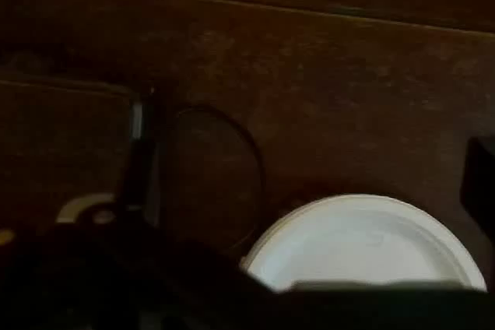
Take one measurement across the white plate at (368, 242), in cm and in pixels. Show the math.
Physical size ≈ 20.1 cm
Edges: (255, 242), (461, 242)
Size in pixels = 461 - 255 = 206 px
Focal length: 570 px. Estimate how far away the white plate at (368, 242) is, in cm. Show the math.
Depth = focal length × physical size / size in pixels = 570 × 20.1 / 206 = 55.6 cm
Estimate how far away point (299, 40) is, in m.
0.582
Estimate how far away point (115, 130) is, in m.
0.482
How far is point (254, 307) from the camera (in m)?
0.083
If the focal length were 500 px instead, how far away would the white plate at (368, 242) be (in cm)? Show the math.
Depth = focal length × physical size / size in pixels = 500 × 20.1 / 206 = 48.8 cm
